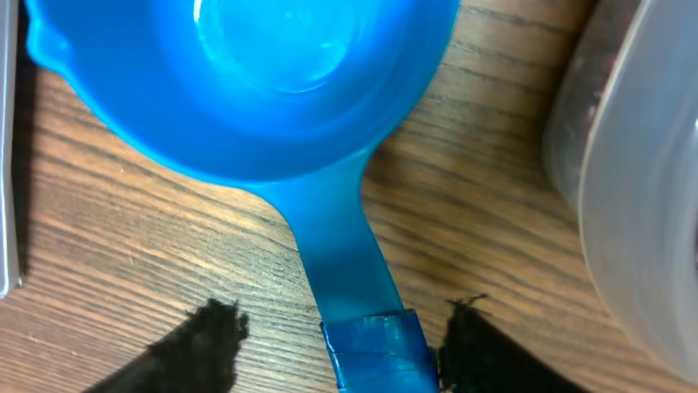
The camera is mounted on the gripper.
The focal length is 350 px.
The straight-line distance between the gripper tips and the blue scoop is 7.4 cm.
